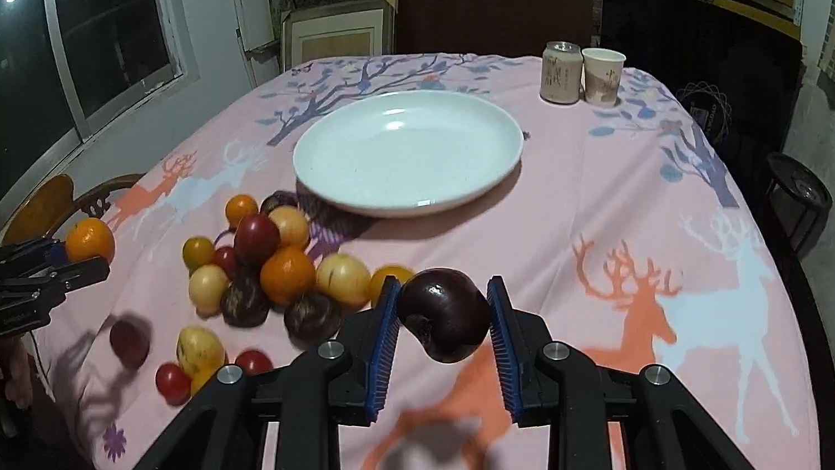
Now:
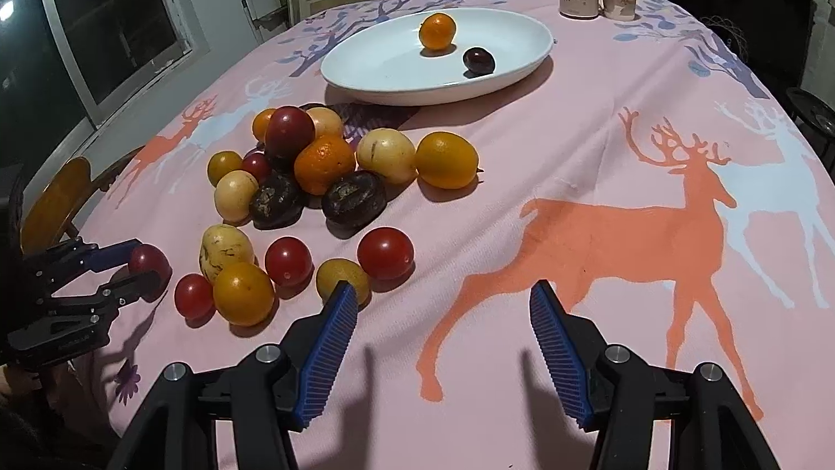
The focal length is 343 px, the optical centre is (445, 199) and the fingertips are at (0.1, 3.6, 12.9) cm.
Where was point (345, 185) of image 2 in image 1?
[305, 304]
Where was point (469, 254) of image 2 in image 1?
[407, 389]
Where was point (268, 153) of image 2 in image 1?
[237, 256]
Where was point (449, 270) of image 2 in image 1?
[388, 404]
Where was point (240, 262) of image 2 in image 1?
[212, 362]
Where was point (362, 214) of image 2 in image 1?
[319, 334]
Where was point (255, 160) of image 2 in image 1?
[226, 253]
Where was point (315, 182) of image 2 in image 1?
[279, 294]
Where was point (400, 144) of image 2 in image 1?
[356, 272]
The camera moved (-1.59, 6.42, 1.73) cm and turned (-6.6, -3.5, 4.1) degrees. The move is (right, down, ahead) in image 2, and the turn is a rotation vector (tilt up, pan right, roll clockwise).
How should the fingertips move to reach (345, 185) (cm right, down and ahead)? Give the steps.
Match in image 1: (305, 304)
Lens distortion: too large to triangulate
Estimated depth: about 21.8 cm
Right of the camera: about -6.6 cm
Down from the camera: about -0.9 cm
Offset = (right, down, depth) - fingertips = (-6.6, -0.9, 21.8) - (0.1, 3.6, 12.9) = (-6.7, -4.5, 8.9) cm
If I closed now, would that point be between the fingertips? no
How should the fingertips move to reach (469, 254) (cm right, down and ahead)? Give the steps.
Match in image 1: (407, 389)
Lens distortion: too large to triangulate
Estimated depth: about 17.4 cm
Right of the camera = (x - centre x) * depth / focal length = (469 - 445) * 17.4 / 343 = 1.2 cm
Down from the camera = (y - centre y) * depth / focal length = (254 - 199) * 17.4 / 343 = 2.8 cm
Offset = (right, down, depth) - fingertips = (1.2, 2.8, 17.4) - (0.1, 3.6, 12.9) = (1.1, -0.8, 4.5) cm
If I closed now, would that point be between the fingertips? no
